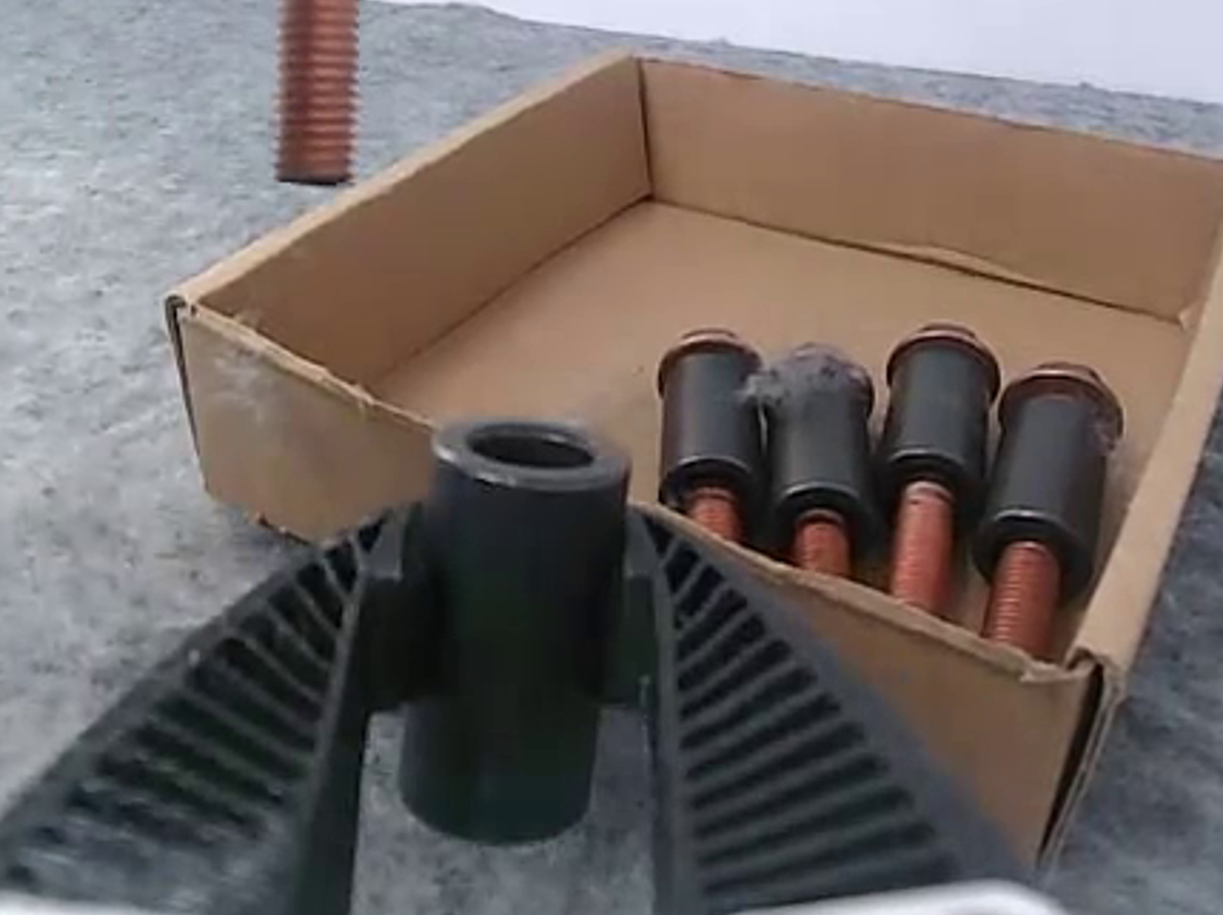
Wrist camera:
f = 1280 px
Give a pixel on the box, and its distance along the optical axis in cm. Answer: [369, 232], 24.2 centimeters
Hey, how wide's the sleeve at pixel [511, 674]? Tell me briefly. Answer: Something like 1.6 centimeters.
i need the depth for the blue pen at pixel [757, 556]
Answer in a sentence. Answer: This photo doesn't show any blue pen.
